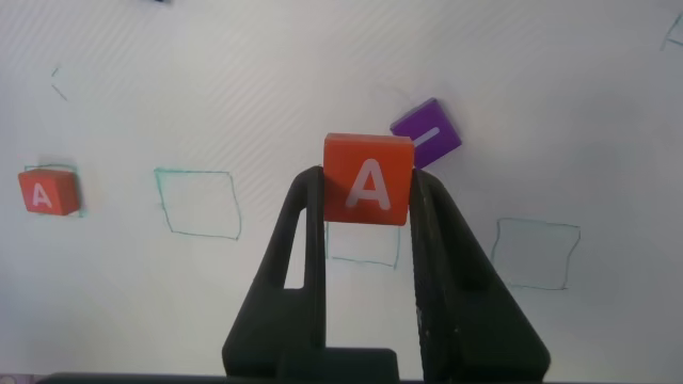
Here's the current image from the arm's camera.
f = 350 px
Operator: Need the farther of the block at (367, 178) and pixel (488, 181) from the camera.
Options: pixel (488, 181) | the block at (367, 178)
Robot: pixel (488, 181)
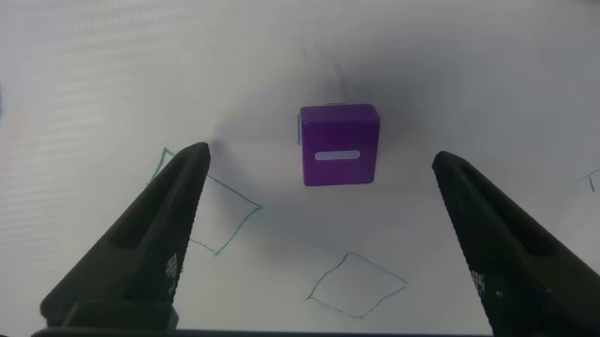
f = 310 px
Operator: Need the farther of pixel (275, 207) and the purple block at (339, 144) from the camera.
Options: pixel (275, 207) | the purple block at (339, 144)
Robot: pixel (275, 207)
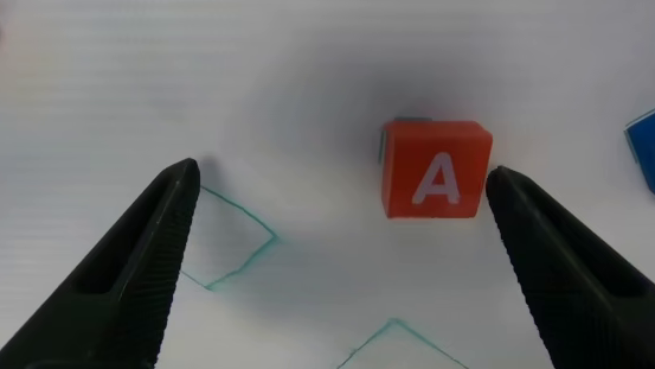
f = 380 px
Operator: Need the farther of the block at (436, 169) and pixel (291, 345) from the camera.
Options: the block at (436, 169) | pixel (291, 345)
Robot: pixel (291, 345)
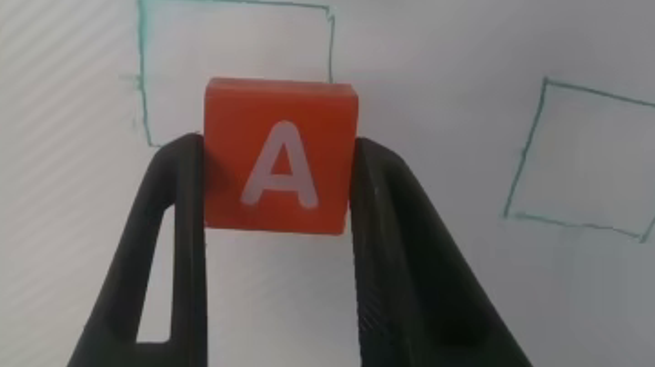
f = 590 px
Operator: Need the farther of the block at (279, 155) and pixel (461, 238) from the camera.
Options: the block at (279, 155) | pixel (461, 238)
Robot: pixel (461, 238)
